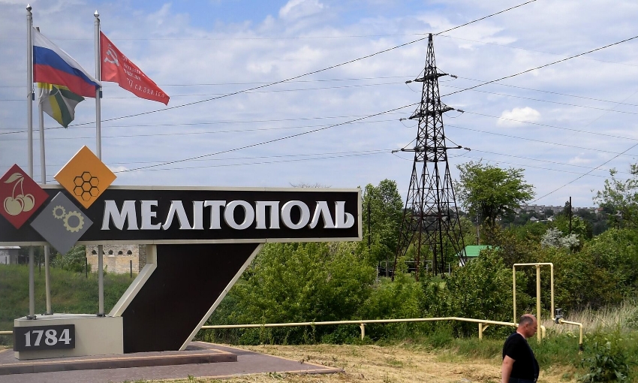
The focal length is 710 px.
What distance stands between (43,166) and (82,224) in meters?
1.73

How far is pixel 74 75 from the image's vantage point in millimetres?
16000

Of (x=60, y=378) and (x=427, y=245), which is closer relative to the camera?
(x=60, y=378)

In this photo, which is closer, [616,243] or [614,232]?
[616,243]

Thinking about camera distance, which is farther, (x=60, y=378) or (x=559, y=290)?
(x=559, y=290)

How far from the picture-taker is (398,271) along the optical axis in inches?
1128

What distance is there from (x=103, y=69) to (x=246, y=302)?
14.5m

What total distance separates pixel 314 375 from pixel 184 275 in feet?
13.5

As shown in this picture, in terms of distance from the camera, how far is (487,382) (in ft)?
47.4

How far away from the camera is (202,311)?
53.3ft

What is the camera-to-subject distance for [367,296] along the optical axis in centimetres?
2717

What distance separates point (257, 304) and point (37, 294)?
462 inches

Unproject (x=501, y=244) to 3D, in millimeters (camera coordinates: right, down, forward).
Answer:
(9710, 2823, 37938)

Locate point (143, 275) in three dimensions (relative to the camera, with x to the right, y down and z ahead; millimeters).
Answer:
(-3870, 1865, 15703)

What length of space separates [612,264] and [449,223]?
11088mm

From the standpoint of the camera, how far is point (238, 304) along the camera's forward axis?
30047mm

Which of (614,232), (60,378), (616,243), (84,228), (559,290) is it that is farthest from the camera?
(614,232)

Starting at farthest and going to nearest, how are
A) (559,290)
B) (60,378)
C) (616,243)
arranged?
(616,243) → (559,290) → (60,378)

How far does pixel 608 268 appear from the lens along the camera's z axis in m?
40.1

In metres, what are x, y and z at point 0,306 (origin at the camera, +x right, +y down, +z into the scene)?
(-8.28, 2.98, 18.48)

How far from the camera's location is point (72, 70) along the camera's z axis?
1598 cm

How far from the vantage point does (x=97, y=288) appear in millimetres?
37781

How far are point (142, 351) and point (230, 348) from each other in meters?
2.80
